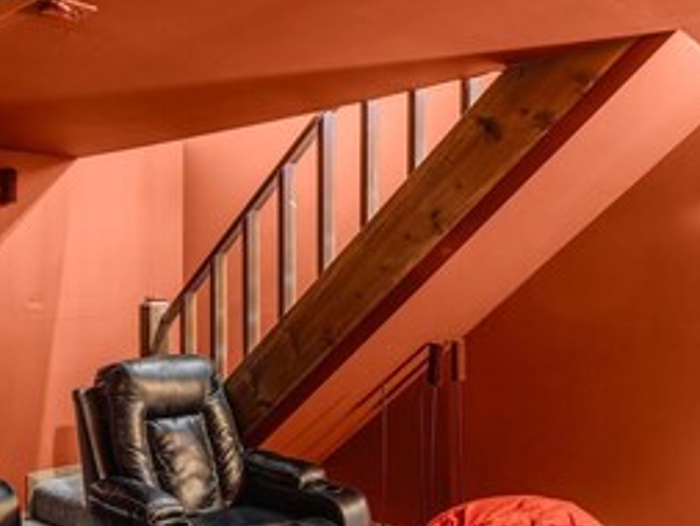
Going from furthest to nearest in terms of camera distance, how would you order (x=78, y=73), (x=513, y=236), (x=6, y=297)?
(x=6, y=297)
(x=513, y=236)
(x=78, y=73)

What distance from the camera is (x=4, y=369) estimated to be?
4.22 m

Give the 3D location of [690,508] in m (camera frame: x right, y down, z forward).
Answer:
(1.39, 1.04, 3.59)

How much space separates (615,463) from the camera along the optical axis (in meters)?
3.76

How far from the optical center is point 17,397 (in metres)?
4.27

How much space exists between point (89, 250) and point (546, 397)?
2.70m

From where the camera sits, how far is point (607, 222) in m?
3.82

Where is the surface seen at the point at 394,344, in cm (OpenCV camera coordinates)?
(18, 39, 381)

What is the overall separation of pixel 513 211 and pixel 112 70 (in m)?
1.59

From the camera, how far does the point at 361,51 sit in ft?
8.71

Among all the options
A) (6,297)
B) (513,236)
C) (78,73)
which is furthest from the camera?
(6,297)

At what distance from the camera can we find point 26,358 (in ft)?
14.2

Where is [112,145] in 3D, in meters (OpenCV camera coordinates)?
(-1.31, -0.64, 4.24)

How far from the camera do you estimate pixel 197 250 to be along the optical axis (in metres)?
5.38

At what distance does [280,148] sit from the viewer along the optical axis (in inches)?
209

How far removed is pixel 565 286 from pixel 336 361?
114cm

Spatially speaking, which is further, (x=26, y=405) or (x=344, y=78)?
(x=26, y=405)

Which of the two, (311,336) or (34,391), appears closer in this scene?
(311,336)

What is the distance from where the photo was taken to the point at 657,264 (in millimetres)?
3694

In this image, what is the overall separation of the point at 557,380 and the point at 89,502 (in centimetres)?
222

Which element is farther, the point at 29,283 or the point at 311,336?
the point at 29,283

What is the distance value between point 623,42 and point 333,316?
153 centimetres

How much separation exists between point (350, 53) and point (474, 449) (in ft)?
7.47
